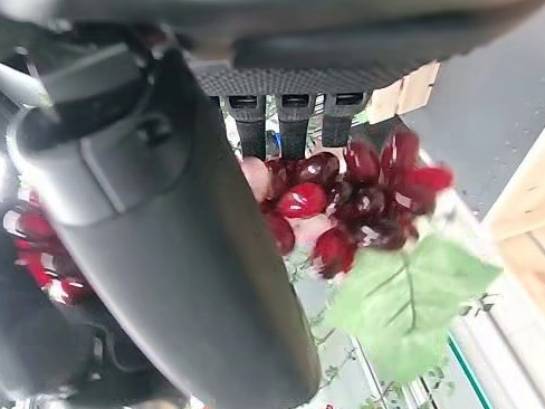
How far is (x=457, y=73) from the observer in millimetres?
628

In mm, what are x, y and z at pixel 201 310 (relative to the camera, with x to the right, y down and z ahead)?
(-14, 20, 64)

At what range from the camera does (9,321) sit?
0.145 metres

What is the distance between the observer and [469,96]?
2.058 feet

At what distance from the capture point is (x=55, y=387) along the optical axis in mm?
158

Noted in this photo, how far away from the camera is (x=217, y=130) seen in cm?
6.2

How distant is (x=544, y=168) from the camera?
1.399ft

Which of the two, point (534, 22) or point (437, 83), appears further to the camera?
point (437, 83)

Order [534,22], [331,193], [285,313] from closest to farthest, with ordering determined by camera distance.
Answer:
[285,313], [331,193], [534,22]

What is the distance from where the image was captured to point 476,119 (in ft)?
2.082

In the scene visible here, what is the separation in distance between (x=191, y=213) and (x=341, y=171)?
0.378 feet

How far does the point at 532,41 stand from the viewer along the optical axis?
471mm

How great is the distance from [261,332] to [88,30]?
0.065 metres

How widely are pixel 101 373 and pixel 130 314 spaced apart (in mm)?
152

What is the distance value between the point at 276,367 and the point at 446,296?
115mm

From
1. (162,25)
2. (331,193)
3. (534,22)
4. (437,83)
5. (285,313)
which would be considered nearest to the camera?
(162,25)

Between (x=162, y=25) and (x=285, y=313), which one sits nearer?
(x=162, y=25)

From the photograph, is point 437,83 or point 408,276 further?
point 437,83

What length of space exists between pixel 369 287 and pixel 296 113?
8.5cm

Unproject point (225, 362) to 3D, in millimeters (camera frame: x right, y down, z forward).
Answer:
(-10, 34, 72)

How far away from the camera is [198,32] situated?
2.07 inches

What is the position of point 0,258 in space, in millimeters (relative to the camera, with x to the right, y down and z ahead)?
(-125, 25, 148)
